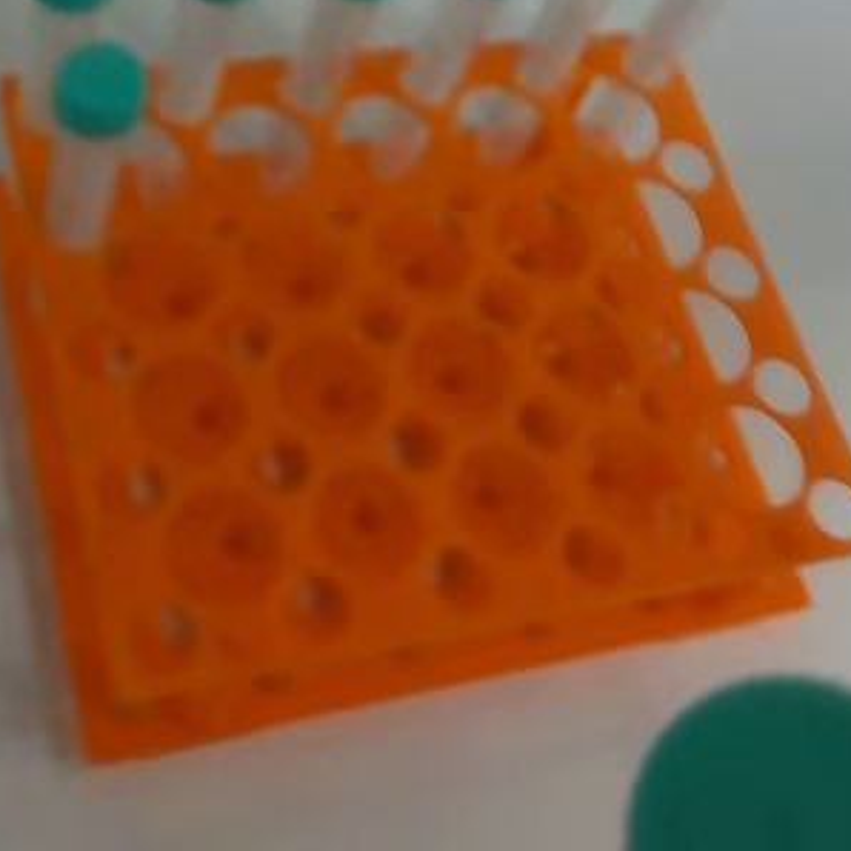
[request] Before the grasp: does the test tube at 98,87 fit within a 3 cm grip aperture?
(a) No (b) Yes
[reply] (b) Yes
